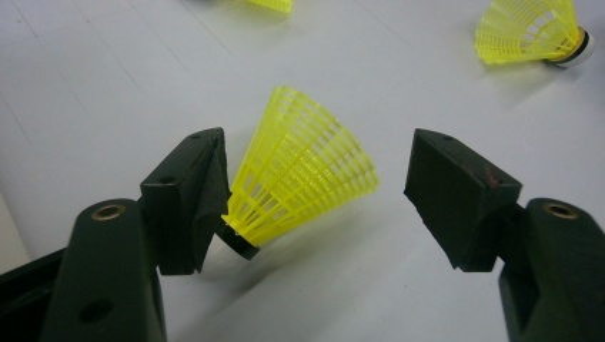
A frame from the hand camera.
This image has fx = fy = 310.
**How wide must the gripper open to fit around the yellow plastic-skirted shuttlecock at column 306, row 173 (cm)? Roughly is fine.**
I'd put it at 5 cm.

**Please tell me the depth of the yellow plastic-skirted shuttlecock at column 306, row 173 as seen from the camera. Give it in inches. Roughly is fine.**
5 in from the camera.

